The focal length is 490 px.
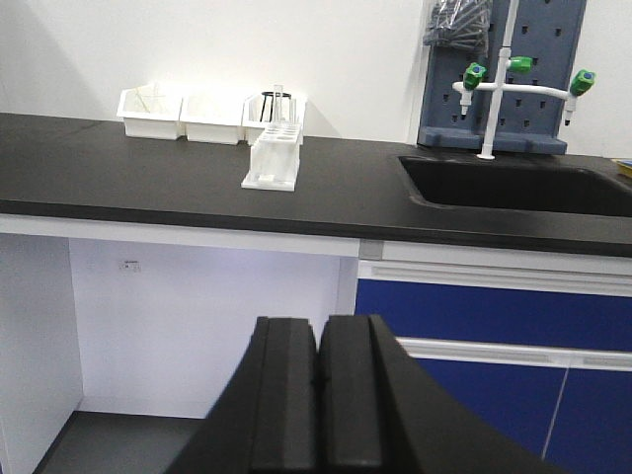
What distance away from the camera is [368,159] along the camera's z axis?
1211 mm

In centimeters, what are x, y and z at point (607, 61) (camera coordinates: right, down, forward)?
(83.1, -45.3, 139.9)

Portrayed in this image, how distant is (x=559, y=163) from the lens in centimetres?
131.5

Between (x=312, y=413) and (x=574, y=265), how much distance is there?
0.830m

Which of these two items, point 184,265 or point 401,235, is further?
point 184,265

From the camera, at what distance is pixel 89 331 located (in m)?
1.249

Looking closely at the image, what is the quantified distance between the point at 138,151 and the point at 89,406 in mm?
721

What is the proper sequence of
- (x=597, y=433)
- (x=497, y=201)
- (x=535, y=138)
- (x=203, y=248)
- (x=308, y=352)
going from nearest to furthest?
(x=308, y=352), (x=597, y=433), (x=203, y=248), (x=497, y=201), (x=535, y=138)

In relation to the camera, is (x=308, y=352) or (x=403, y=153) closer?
(x=308, y=352)

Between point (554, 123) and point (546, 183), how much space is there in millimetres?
248

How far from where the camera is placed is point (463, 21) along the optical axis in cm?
127.1

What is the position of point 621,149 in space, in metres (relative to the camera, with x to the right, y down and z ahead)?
(0.922, -0.215, 1.482)

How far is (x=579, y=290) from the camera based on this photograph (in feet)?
2.696

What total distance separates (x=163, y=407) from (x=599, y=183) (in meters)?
1.248

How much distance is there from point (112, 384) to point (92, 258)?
0.362 metres

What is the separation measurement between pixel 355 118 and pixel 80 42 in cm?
80.6

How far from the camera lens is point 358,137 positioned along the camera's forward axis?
1.462 meters

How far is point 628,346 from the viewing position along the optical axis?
856mm

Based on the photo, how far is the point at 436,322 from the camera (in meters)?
0.842

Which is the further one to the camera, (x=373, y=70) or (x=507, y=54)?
(x=373, y=70)

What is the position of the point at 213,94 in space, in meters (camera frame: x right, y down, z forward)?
(-0.293, -0.370, 1.429)

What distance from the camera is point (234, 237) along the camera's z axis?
78.0 centimetres

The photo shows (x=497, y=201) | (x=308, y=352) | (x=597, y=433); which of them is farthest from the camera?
(x=497, y=201)
